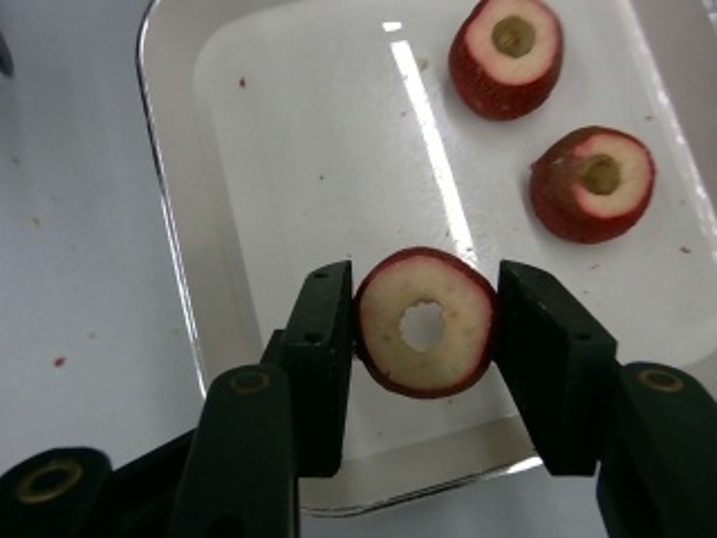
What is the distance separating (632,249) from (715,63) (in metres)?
0.05

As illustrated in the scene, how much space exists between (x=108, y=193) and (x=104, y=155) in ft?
0.04

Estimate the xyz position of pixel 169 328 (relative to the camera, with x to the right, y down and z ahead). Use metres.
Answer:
(-0.053, 0.017, 0.139)

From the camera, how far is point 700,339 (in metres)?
0.12

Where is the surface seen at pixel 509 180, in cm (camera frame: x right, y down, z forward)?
(4.3, -2.5, 13.5)

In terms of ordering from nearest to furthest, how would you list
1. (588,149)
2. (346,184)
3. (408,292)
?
(408,292) < (588,149) < (346,184)

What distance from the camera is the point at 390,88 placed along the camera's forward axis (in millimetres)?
142

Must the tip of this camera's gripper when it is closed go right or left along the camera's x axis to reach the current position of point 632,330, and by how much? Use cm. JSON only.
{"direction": "right", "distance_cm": 5.9}

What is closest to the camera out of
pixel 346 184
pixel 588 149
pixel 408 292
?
pixel 408 292

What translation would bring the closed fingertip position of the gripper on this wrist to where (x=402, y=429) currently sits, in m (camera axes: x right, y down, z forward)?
(-0.003, 0.036, 0.015)

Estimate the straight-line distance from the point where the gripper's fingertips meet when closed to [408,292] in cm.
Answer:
3.0

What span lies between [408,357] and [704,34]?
0.12 m

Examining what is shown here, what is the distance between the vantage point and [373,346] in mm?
84

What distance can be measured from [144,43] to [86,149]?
1.50 inches

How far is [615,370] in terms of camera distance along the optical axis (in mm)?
65

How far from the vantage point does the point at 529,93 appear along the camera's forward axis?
121mm

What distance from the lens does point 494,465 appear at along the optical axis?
0.358ft

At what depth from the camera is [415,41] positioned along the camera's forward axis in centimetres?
14.4

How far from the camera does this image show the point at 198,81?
0.484ft

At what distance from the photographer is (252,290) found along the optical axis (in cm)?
13.6

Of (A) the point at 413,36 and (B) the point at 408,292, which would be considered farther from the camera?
(A) the point at 413,36

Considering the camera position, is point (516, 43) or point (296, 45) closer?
point (516, 43)

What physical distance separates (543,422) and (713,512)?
32 millimetres

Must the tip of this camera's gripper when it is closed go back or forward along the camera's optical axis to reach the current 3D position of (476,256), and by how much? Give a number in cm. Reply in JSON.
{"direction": "forward", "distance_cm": 2.1}

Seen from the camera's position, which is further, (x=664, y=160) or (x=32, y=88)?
(x=32, y=88)

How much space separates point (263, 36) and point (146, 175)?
0.179 feet

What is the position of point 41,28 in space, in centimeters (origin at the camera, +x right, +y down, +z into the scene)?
(-9.9, -7.6, 15.8)
